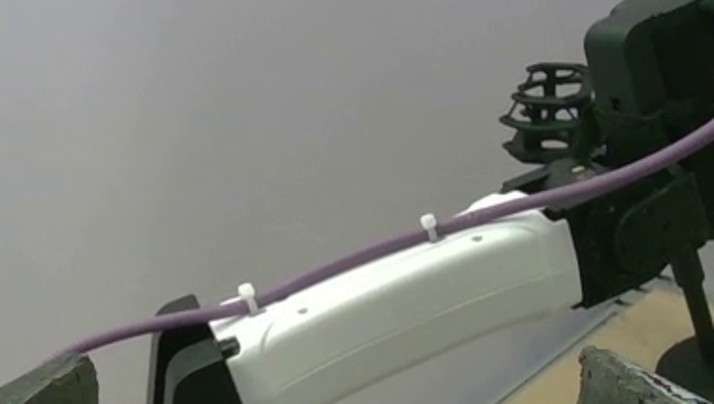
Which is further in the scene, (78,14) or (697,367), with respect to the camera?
(697,367)

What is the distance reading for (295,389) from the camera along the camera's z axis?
1.254ft

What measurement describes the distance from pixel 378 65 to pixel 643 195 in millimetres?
421

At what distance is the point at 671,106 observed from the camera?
42.1 centimetres

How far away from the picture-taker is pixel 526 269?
40.6cm

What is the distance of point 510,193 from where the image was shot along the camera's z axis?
1.423 ft

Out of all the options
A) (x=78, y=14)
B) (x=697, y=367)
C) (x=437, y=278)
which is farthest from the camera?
(x=697, y=367)

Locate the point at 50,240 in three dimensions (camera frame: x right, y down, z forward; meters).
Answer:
(-0.254, 0.032, 0.673)

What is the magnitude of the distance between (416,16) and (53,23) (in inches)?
13.19

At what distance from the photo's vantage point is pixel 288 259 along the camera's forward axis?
77.7 cm

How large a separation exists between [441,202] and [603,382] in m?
0.719

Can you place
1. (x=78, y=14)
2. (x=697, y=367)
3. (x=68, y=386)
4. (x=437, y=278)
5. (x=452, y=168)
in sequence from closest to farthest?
1. (x=68, y=386)
2. (x=437, y=278)
3. (x=78, y=14)
4. (x=697, y=367)
5. (x=452, y=168)

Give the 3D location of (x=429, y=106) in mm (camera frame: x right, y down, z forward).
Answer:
(72, -93, 828)

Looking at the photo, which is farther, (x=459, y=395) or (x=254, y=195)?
(x=459, y=395)

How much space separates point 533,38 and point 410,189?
210 mm

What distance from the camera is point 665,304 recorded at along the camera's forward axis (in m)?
0.877

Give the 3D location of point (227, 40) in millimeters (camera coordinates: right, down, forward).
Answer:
(-112, -139, 723)

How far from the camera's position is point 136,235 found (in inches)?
27.85

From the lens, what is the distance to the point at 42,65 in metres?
0.655

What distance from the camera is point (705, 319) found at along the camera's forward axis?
0.717 m

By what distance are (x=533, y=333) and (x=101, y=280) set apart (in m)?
0.482

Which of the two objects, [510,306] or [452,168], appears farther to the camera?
[452,168]

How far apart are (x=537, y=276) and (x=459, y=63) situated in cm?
46.4
